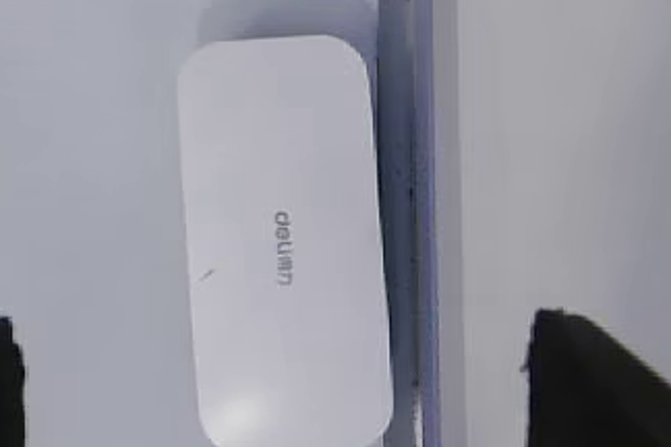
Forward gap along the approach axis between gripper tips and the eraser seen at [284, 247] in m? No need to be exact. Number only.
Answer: 0.18
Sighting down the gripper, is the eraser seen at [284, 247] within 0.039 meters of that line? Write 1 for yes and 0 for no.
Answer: 0
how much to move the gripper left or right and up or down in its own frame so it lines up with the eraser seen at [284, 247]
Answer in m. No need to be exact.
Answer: right by 0.01; down by 0.08
